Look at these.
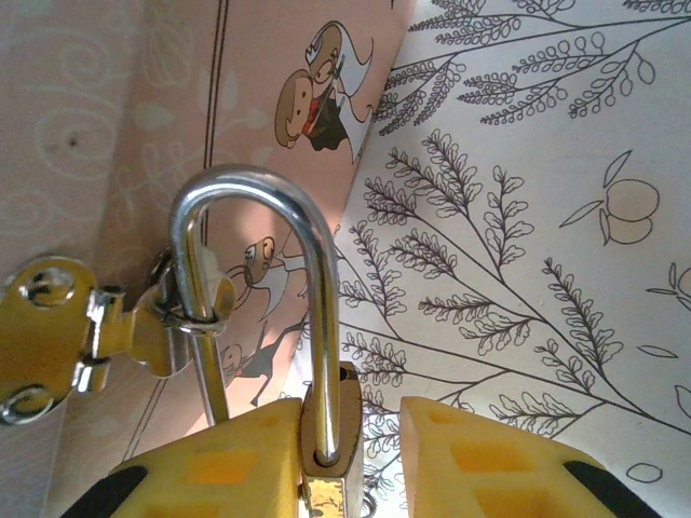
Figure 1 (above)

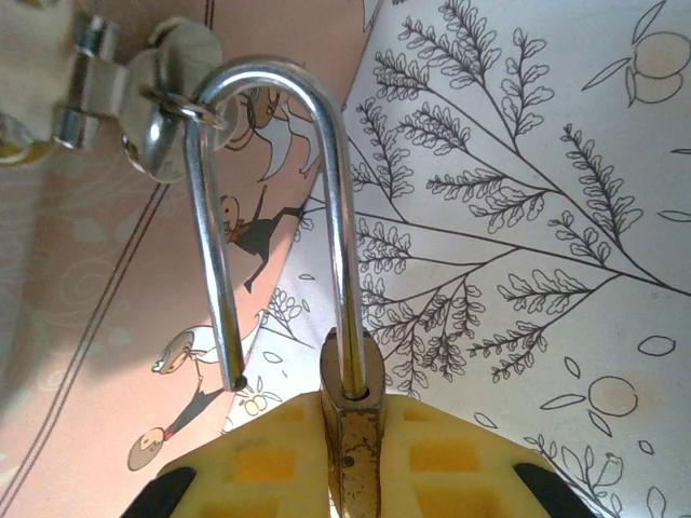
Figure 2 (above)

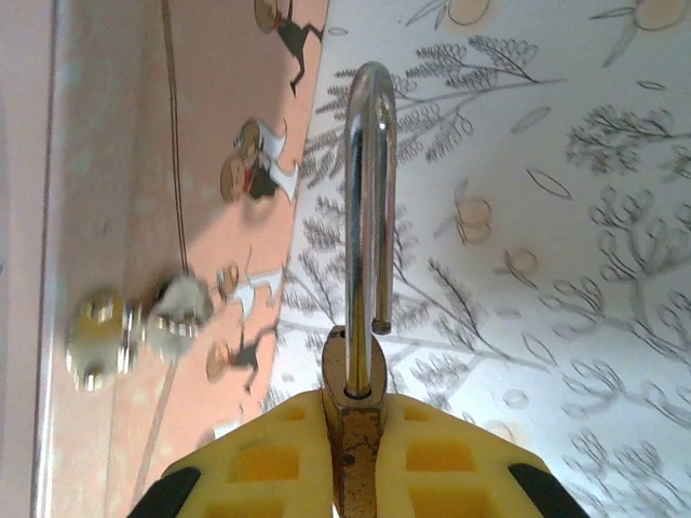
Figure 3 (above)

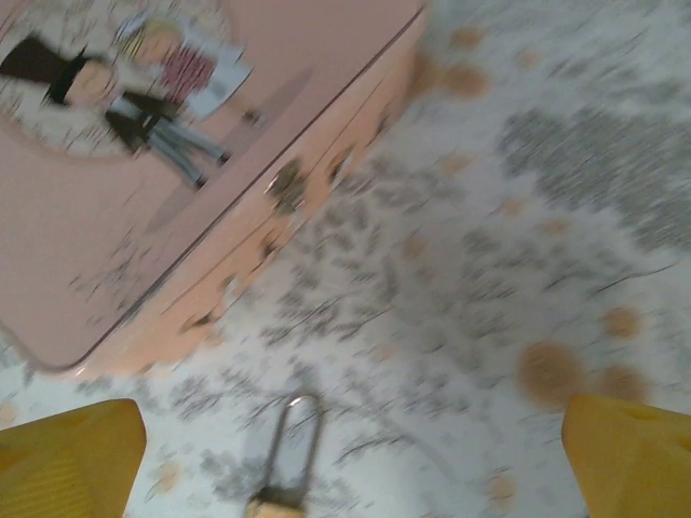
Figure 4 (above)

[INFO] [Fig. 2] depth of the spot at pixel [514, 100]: 9 centimetres
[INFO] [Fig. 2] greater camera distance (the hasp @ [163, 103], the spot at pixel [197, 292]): the spot at pixel [197, 292]
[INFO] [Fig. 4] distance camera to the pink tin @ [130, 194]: 18 centimetres
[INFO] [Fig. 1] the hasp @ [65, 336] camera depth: 5 centimetres
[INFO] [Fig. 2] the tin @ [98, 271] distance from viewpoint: 6 centimetres
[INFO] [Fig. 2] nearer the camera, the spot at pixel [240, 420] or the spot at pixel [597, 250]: the spot at pixel [597, 250]
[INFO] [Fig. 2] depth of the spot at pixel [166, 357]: 9 centimetres
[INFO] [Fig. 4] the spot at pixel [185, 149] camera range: 18 centimetres
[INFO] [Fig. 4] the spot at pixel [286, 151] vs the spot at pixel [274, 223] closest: the spot at pixel [286, 151]
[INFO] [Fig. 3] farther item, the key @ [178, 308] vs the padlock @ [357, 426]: the key
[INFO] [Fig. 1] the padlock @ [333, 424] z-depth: 7 centimetres
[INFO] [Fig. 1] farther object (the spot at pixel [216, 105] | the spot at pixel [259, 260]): the spot at pixel [259, 260]
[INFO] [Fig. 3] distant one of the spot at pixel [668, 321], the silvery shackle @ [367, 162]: the spot at pixel [668, 321]
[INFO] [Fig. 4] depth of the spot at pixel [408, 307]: 25 centimetres
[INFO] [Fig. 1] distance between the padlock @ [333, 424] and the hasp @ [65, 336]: 4 centimetres
